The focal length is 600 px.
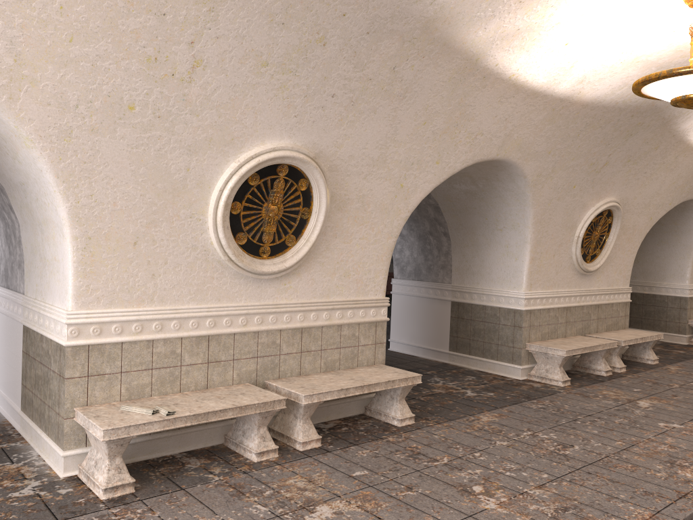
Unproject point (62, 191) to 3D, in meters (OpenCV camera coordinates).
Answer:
(-2.00, -0.48, 4.22)

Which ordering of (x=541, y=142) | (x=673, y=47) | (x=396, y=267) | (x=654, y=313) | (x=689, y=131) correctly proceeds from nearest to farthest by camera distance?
(x=673, y=47) → (x=541, y=142) → (x=689, y=131) → (x=396, y=267) → (x=654, y=313)

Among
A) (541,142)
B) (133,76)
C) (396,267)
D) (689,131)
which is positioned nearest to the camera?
(133,76)

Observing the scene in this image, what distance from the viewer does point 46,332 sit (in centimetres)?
477

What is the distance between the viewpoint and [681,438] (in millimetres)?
5970

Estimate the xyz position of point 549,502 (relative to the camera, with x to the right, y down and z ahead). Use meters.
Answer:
(1.46, 1.75, 4.32)

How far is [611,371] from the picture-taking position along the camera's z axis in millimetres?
8956

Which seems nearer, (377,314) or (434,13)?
(434,13)

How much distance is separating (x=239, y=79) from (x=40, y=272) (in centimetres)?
232

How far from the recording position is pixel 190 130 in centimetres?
457

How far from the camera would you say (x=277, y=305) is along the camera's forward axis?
562 centimetres

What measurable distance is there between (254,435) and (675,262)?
10.8 meters

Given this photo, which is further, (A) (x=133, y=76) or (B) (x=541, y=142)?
(B) (x=541, y=142)

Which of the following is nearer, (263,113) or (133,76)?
(133,76)

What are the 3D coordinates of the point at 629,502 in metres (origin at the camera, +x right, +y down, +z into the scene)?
(2.07, 1.77, 4.38)

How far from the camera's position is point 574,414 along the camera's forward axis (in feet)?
22.0

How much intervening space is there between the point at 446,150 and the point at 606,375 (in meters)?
4.70

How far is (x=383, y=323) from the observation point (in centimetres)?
656

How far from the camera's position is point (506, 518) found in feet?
13.2

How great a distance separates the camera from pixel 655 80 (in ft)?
16.0

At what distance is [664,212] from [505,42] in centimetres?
667

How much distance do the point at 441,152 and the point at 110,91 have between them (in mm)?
3429

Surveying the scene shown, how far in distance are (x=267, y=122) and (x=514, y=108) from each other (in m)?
2.88
